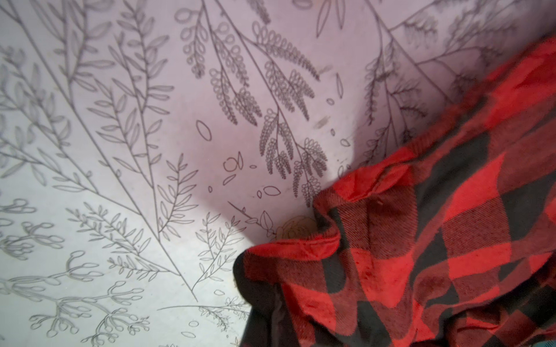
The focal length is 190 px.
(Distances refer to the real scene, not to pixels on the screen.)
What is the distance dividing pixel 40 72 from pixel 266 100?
0.067 meters

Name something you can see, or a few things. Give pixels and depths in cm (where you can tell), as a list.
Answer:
- shirt [421, 240]
- table cover [120, 150]: 7.0 cm

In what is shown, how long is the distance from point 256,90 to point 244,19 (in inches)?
0.77

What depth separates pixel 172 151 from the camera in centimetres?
7.4

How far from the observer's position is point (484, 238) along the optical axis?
0.373ft

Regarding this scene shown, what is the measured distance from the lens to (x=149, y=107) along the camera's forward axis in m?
0.066

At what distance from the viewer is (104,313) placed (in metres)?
0.103

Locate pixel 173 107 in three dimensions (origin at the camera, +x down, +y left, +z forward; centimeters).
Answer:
(-2.4, 3.4, 6.8)

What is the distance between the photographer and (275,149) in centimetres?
8.3

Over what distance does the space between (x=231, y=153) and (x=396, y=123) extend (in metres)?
0.078

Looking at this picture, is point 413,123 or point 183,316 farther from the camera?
point 183,316

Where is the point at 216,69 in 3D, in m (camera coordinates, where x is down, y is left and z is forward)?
(-0.035, 0.018, 0.066)

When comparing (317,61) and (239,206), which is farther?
(239,206)

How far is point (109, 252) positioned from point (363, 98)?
0.129 m

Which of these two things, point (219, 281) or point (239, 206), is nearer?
point (239, 206)

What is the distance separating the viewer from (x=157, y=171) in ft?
0.250

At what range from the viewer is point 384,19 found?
0.071 m

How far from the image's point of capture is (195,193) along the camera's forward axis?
0.276 ft
